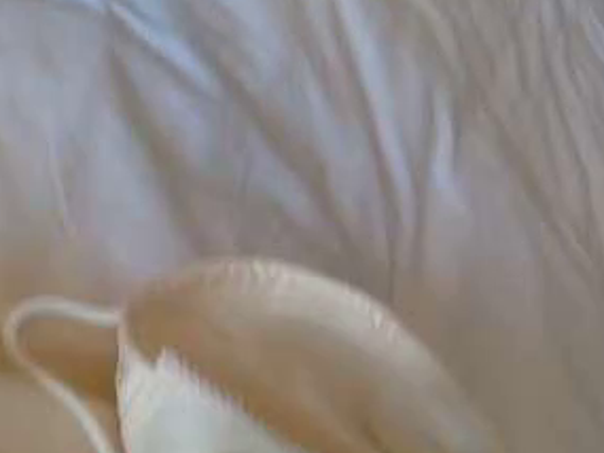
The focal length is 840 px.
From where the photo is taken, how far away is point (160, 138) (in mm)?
370

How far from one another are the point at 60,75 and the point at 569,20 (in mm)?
896

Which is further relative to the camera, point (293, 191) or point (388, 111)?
point (388, 111)

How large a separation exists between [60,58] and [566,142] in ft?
1.903

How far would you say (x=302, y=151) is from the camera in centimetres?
46.2

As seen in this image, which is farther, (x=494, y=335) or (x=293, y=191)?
(x=494, y=335)

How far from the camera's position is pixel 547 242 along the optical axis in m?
0.613

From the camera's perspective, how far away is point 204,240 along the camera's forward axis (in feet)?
1.170

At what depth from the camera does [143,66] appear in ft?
1.287

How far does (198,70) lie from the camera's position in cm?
42.4

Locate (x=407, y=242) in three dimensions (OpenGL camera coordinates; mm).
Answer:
(64, -10, -509)

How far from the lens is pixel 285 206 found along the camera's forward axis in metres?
0.419

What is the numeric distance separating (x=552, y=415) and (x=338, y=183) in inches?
7.83

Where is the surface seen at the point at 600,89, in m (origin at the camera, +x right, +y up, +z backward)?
(0.357, 0.162, -1.032)

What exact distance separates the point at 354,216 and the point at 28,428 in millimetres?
281

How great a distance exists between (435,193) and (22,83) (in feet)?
0.983

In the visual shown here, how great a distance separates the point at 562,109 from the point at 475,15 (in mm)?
150

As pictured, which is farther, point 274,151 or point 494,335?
point 494,335

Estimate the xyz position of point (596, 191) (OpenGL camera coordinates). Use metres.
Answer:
(0.276, 0.032, -0.801)

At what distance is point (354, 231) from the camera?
47.1 centimetres

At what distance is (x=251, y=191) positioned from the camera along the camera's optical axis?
0.404 meters
